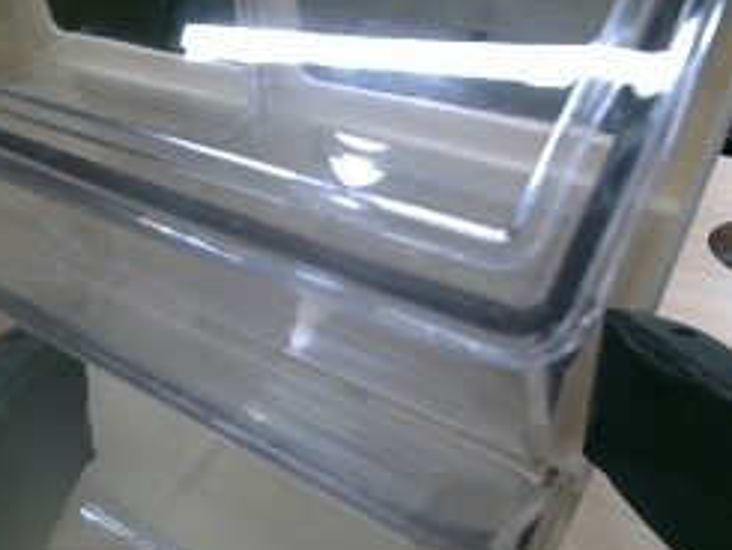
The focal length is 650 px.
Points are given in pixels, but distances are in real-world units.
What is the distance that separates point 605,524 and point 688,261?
16.4cm

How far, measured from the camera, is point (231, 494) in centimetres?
25.9

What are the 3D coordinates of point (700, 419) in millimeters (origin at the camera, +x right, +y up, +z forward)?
(39, -17, 81)

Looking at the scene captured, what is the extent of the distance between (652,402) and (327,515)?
189 millimetres

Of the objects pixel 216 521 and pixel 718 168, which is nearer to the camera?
pixel 216 521

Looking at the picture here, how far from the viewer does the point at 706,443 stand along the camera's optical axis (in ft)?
0.264

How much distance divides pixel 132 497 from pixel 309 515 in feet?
0.245

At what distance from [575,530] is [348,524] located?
8.5 cm

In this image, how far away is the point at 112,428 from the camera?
11.14 inches

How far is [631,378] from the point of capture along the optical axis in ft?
0.298

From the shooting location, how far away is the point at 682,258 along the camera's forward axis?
0.360 meters

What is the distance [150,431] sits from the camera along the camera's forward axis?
0.281 meters

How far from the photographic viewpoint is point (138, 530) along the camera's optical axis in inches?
9.75

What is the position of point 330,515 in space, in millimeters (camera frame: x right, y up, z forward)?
(-14, -95, 252)

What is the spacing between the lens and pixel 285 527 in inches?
9.79

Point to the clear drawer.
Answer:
[279, 351]
